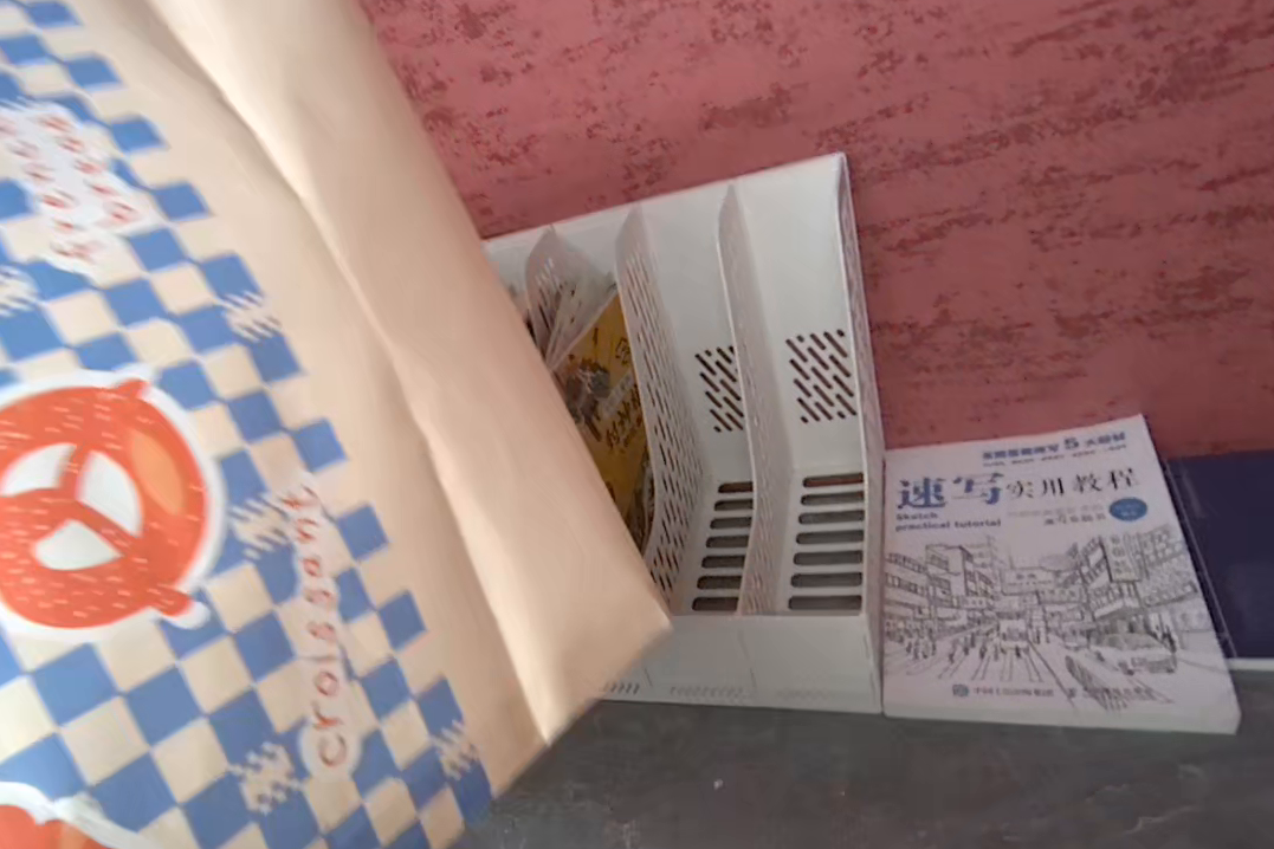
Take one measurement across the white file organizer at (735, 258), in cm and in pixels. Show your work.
True size ≈ 37.4 cm
Edges: (664, 196), (787, 706)
Size in the image = √((787 − 664)² + (706 − 196)²) = 525 px
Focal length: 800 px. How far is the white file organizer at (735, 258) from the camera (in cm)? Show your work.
Depth = focal length × true size ÷ size in the image = 800 × 37.4 ÷ 525 = 57.0 cm
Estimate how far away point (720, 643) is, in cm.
55.2
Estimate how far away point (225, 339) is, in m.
0.207
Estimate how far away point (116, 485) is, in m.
0.185
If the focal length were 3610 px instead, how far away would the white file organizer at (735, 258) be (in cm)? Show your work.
Depth = focal length × true size ÷ size in the image = 3610 × 37.4 ÷ 525 = 257.2 cm
